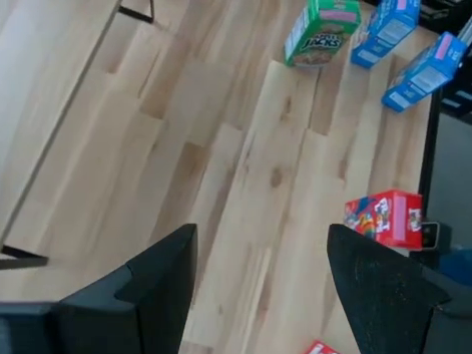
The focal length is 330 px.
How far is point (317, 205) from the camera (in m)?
0.522
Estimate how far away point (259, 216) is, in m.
0.498
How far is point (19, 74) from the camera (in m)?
0.325
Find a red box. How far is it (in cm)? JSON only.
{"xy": [383, 216], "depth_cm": 42.8}
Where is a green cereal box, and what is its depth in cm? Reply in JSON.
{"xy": [328, 21], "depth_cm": 46.3}
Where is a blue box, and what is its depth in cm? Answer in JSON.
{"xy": [430, 70], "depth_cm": 48.4}
